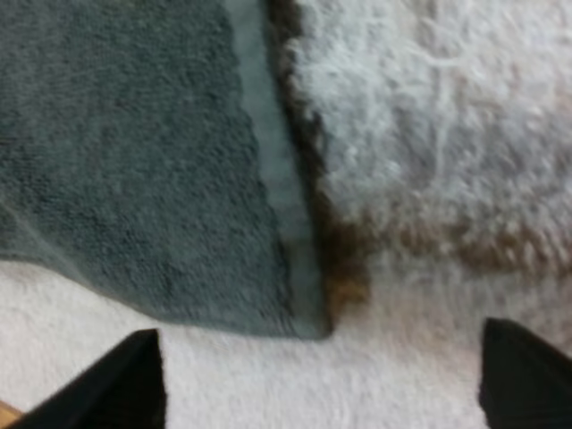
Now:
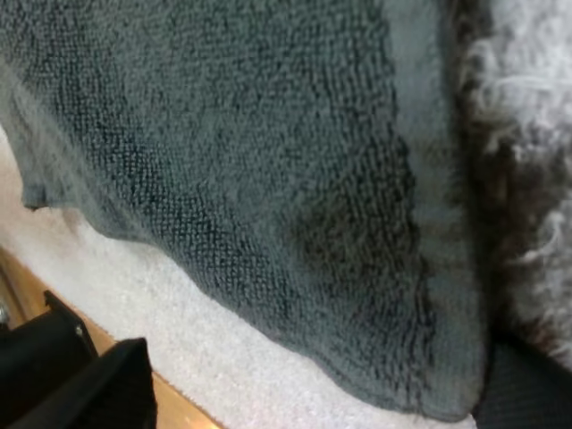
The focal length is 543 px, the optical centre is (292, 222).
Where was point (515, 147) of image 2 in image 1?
[323, 115]
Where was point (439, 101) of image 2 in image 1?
[270, 83]
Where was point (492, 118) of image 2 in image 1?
[306, 97]
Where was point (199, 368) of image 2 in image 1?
hidden
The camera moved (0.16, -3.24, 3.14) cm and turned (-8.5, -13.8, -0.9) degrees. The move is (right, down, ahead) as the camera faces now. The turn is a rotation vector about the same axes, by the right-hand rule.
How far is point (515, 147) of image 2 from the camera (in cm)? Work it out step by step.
In image 1: (323, 115)
Lens distortion: small
Corrected for the turn = (323, 115) rotated by (8.5, 13.8, 0.9) degrees = (466, 22)
Shift in y = 22 - 147 = -125 px
Pixels from centre = 22 - 222 = -200 px
Depth = (focal length * move down - pixels from centre * move ahead) / shift = (543 * (-3.24) - (-200) * 3.14) / (-125) = (-1759.32 - (-628)) / (-125) = -1131.32 / (-125) = 9.1 cm
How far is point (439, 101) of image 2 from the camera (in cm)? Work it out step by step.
In image 1: (270, 83)
Lens distortion: small
Corrected for the turn = (270, 83) rotated by (8.5, 13.8, 0.9) degrees = (408, -10)
Shift in y = -10 - 101 = -111 px
Pixels from centre = -10 - 222 = -232 px
Depth = (focal length * move down - pixels from centre * move ahead) / shift = (543 * (-3.24) - (-232) * 3.14) / (-111) = (-1759.32 - (-728.48)) / (-111) = -1030.84 / (-111) = 9.3 cm
